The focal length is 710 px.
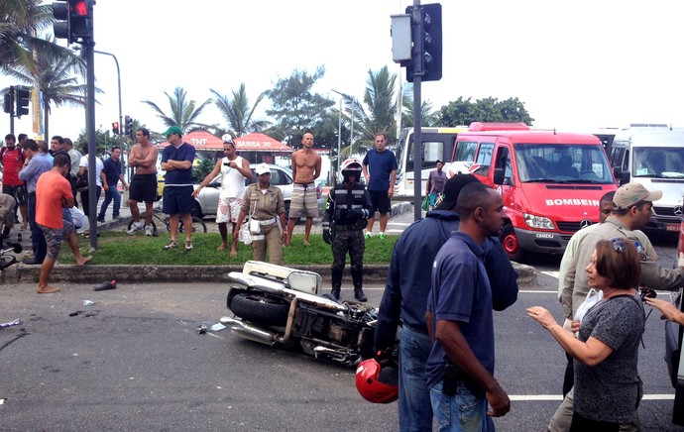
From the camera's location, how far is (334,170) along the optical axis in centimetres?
4872

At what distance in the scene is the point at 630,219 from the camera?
4.41 m

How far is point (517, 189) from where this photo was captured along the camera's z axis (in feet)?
38.8

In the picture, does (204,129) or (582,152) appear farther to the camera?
(204,129)

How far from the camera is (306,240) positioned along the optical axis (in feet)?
37.1

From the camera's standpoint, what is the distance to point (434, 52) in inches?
342

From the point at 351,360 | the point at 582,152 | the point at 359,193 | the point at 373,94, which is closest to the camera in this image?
the point at 351,360

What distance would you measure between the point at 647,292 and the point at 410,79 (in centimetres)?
504

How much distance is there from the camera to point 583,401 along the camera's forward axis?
3395 millimetres

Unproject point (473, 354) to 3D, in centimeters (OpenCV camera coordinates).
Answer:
(56, 59, 302)

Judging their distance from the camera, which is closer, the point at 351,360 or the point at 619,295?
the point at 619,295

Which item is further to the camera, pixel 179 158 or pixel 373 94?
pixel 373 94

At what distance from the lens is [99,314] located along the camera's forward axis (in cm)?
780

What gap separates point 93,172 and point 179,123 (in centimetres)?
4308

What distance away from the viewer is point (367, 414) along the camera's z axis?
5.07 metres

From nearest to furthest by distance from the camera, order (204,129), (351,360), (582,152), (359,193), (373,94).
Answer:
(351,360)
(359,193)
(582,152)
(373,94)
(204,129)

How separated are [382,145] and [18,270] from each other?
234 inches

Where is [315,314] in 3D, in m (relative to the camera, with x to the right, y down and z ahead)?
(-0.22, 0.84, 6.04)

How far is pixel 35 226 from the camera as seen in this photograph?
1012 centimetres

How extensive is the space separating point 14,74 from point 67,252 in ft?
108

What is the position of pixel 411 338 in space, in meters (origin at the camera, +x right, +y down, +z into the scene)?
(0.36, 0.63, 3.62)

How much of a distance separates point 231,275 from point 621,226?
344 cm

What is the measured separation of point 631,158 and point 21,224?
13.3m
